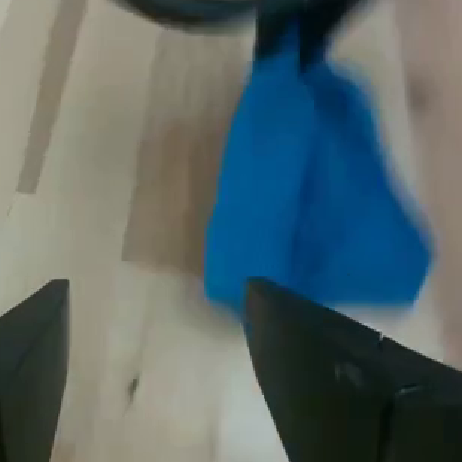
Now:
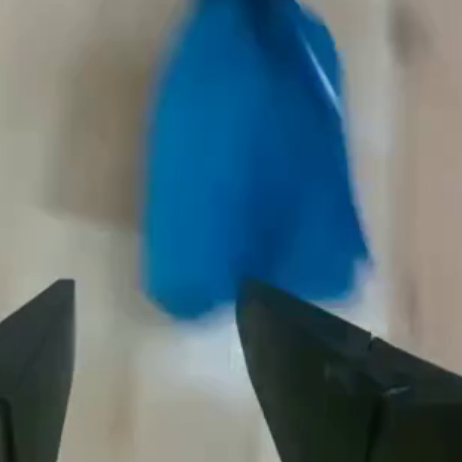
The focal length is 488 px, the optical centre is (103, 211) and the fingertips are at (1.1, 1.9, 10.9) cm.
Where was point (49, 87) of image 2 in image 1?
[122, 159]
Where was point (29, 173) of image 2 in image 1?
[109, 230]
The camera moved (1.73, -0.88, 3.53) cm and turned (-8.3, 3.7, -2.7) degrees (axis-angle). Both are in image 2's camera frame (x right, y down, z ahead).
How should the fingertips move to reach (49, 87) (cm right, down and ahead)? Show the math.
Match in image 1: (122, 159)
Lens distortion: small
Without the rotation = (122, 159) rotated by (8.3, -3.7, 2.7) degrees = (95, 86)
Parallax in x = 95 - 49 = 46 px
Pixels from centre = 95 - 103 = -8 px
Depth = (focal length × move right - pixels from centre × move ahead) / parallax = (488 × 1.73 - (-8) × 3.53) / 46 = (844.24 - (-28.24)) / 46 = 872.48 / 46 = 19.0 cm
Right of the camera = (x - centre x) × depth / focal length = (49 - 103) × 19.0 / 488 = -2.1 cm
Down from the camera = (y - centre y) × depth / focal length = (87 - 211) × 19.0 / 488 = -4.8 cm
From the fingertips = (right, down, depth) - fingertips = (-2.1, -4.8, 19.0) - (1.1, 1.9, 10.9) = (-3.2, -6.7, 8.1) cm
Between the fingers? no
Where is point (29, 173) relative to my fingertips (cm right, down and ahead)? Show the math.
Match in image 1: (109, 230)
Lens distortion: small
Without the rotation = (109, 230) rotated by (8.3, -3.7, 2.7) degrees = (78, 159)
Parallax in x = 78 - 29 = 49 px
Pixels from centre = 78 - 103 = -25 px
Depth = (focal length × move right - pixels from centre × move ahead) / parallax = (488 × 1.73 - (-25) × 3.53) / 49 = (844.24 - (-88.25)) / 49 = 932.49 / 49 = 19.0 cm
Right of the camera = (x - centre x) × depth / focal length = (29 - 103) × 19.0 / 488 = -2.9 cm
Down from the camera = (y - centre y) × depth / focal length = (173 - 211) × 19.0 / 488 = -1.5 cm
From the fingertips = (right, down, depth) - fingertips = (-2.9, -1.5, 19.0) - (1.1, 1.9, 10.9) = (-4.0, -3.4, 8.1) cm
Between the fingers? no
